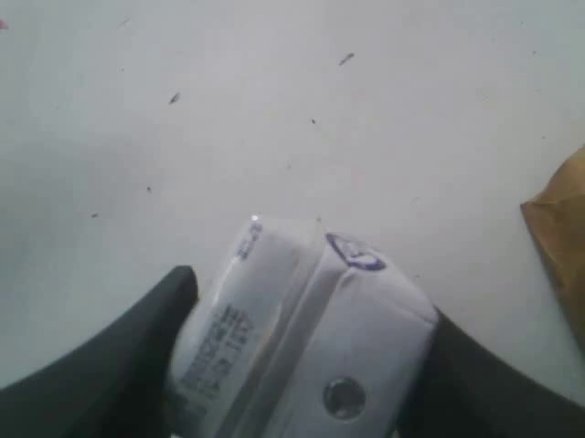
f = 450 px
Operator: So how far away from us is the spot at 540,412 in this picture, in millimeters?
Robot: 67 millimeters.
Operator: The carton at 302,328 closer than the spot at 366,140?
Robot: Yes.
Operator: Depth of the spot at 370,161 from the viewer, in millimeters?
Robot: 185 millimeters.
